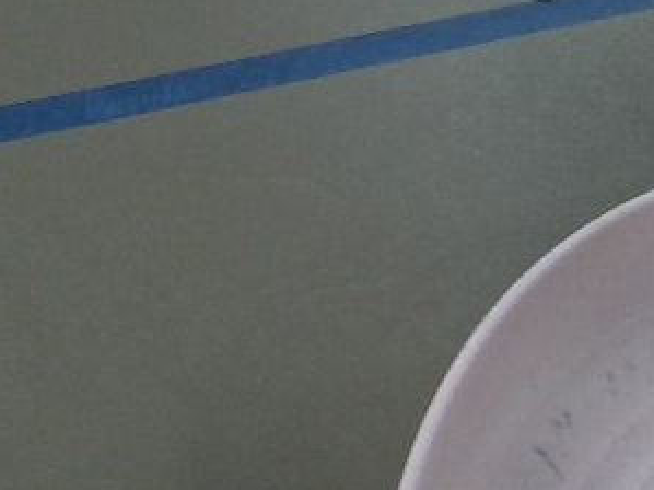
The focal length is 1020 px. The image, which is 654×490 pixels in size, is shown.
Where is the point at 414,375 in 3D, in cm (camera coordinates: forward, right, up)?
(21.3, 1.8, -2.7)

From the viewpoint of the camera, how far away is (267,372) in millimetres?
209

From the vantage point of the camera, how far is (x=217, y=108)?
0.781 ft

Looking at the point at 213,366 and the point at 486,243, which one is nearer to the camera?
the point at 213,366

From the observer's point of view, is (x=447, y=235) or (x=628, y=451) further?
(x=447, y=235)

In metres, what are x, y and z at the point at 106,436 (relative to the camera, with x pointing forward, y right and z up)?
(0.199, -0.043, -0.037)

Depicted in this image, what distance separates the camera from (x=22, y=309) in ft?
0.686

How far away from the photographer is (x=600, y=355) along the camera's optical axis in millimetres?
202

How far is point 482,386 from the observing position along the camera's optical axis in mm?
187

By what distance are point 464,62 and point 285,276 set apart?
7.6 cm

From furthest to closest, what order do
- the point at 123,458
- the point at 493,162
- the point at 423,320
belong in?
the point at 493,162 → the point at 423,320 → the point at 123,458

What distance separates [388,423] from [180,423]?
42mm

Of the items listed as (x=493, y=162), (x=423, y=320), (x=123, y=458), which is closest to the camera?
(x=123, y=458)

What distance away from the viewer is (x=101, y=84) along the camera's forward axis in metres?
0.238

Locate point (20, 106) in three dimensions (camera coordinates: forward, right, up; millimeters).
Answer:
(232, -70, 32)

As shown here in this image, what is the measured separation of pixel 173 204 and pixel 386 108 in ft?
0.187

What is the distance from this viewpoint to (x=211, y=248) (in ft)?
0.724

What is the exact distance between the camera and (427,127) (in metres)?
0.242

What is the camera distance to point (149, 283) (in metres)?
0.215

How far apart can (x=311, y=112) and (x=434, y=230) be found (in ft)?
0.135

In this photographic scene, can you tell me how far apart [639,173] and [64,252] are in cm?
13.4

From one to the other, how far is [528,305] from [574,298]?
0.011 metres

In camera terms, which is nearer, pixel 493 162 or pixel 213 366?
pixel 213 366
